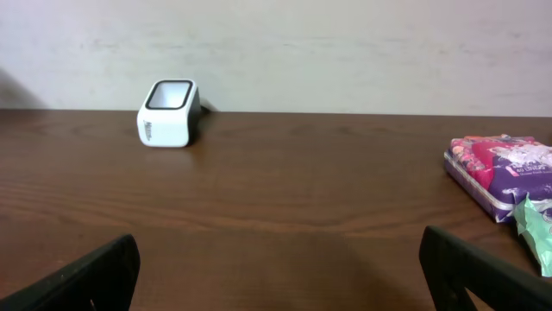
- Tool tip moves 23 centimeters along its heading. Still short of the green wipes pack afterwards?
- No.
- do i go right to grab the green wipes pack?
- Yes.
